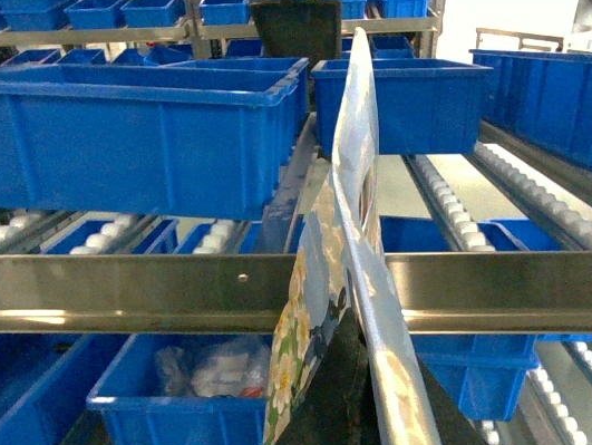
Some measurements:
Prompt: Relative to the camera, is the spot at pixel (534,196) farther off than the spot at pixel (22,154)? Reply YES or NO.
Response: YES

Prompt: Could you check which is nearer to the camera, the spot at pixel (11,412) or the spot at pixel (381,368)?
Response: The spot at pixel (381,368), by the look of it.

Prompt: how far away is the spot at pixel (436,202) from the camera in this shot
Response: Roughly 71.1 cm from the viewpoint.

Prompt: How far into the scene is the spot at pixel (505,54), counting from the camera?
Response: Roughly 101.7 cm from the viewpoint.

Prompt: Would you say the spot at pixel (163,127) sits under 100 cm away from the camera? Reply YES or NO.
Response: YES

